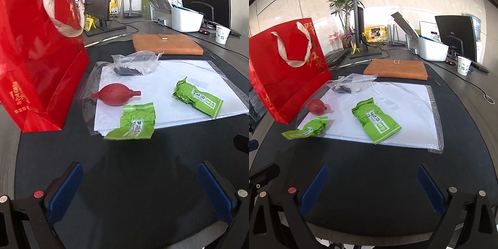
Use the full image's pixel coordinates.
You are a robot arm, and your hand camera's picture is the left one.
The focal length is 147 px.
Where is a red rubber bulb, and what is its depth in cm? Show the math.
Pixel: (116, 97)
Edge pixels: (111, 106), (120, 83)
Size in the image = √((120 − 111)² + (106 − 83)²) = 25 px
Actual size ≈ 4.2 cm
Distance from the camera = focal length × actual size ÷ size in the image = 147 × 4.2 ÷ 25 = 24.7 cm
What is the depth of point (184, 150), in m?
0.207
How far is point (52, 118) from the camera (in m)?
0.211
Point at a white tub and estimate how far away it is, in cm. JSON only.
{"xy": [187, 19], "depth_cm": 55.5}
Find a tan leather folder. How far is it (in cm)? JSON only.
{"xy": [166, 44], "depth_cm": 41.4}
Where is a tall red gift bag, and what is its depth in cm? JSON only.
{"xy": [25, 51], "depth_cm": 12.6}
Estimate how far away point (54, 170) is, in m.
0.187
